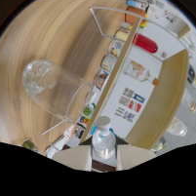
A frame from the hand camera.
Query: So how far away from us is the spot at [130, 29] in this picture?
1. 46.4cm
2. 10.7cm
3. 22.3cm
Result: 1.
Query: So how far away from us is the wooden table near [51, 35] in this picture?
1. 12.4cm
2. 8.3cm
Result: 1.
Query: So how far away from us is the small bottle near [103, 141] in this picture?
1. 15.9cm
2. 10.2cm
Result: 2.
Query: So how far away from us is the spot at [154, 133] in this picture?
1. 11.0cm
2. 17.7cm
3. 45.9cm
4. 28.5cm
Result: 2.
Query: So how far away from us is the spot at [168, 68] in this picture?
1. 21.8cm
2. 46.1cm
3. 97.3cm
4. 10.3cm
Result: 1.
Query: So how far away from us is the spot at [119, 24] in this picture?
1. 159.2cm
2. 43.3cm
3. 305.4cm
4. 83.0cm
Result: 2.
